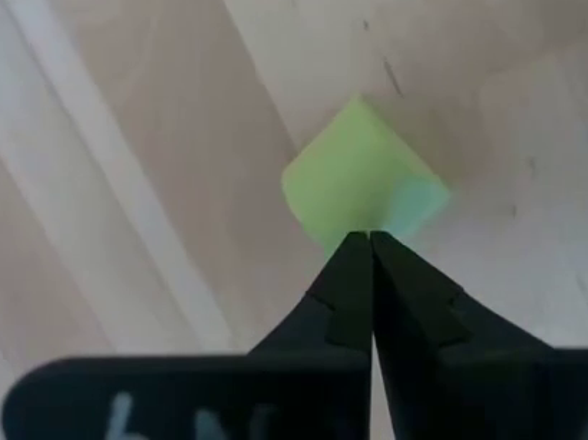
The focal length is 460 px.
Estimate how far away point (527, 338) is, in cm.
6.1
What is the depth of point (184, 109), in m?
0.128
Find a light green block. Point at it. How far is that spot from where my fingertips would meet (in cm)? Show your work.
Where the fingertips would meet: pixel (367, 260), depth ≈ 10.9 cm
Light green block: pixel (360, 187), depth ≈ 11.1 cm
Ahead = object depth − fingertip depth = 11.1 − 10.9 = 0.2 cm
Right of the fingertips ≈ -0.1 cm
Down from the fingertips ≈ -1.7 cm
Total distance = √(ahead² + right² + down²) = √(0.2² + (-0.1)² + (-1.7)²) = 1.7 cm
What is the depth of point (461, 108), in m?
0.112
